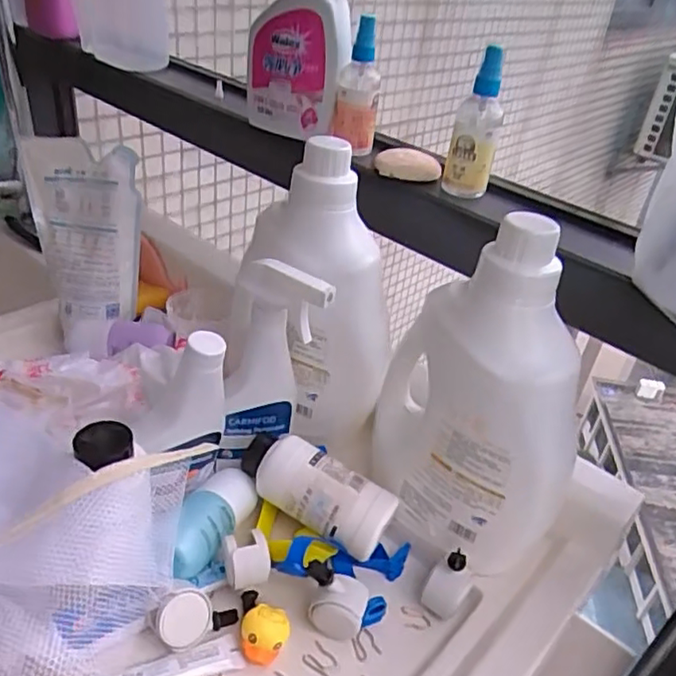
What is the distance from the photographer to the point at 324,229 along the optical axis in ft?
1.782

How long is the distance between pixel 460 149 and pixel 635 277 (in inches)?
7.82

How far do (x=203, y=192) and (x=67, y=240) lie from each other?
38.17 inches

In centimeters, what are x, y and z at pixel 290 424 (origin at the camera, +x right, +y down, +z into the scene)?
(-4.4, 8.1, 59.0)

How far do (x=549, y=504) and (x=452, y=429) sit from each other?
0.329 feet

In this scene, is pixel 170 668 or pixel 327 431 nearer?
pixel 170 668

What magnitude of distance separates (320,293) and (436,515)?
20.7 centimetres

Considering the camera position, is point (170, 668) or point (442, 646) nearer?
point (170, 668)

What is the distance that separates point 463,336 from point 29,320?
58.5cm

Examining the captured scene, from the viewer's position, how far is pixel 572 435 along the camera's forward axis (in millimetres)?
467

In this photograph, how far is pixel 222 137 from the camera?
2.507ft

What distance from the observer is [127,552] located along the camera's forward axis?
17.48 inches

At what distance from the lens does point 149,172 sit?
1458 mm

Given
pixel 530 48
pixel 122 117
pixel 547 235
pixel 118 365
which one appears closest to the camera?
pixel 547 235

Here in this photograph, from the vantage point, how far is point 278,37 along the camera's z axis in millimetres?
634

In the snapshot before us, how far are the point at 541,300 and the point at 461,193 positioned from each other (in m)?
0.208

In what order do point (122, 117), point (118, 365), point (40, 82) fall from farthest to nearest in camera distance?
point (122, 117), point (40, 82), point (118, 365)

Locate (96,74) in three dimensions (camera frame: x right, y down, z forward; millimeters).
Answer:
(-345, -377, 900)

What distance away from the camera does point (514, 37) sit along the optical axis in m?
2.450

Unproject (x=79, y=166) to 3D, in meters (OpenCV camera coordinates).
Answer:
(-0.278, -0.184, 0.675)

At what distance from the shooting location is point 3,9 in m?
0.805

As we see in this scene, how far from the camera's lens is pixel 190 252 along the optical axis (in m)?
0.804

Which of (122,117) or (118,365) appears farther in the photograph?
(122,117)
